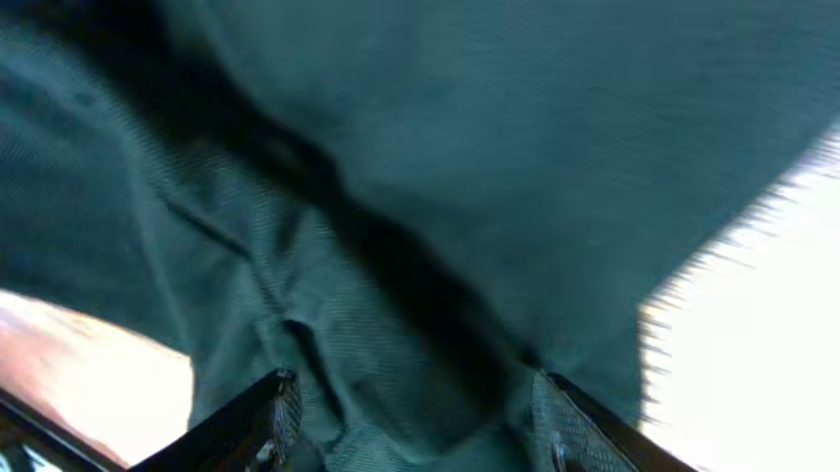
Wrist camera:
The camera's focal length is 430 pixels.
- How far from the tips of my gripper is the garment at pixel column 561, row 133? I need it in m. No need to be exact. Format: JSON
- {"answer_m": 0.06}
